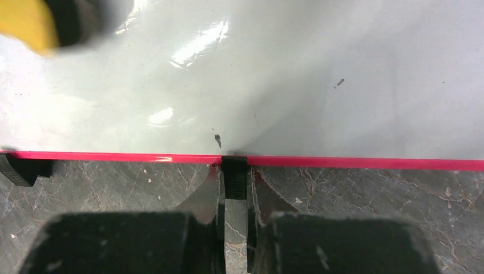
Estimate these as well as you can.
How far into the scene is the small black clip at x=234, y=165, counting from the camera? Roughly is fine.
~13 centimeters
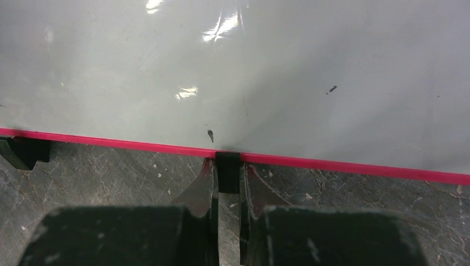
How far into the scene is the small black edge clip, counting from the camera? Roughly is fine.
~11 centimeters
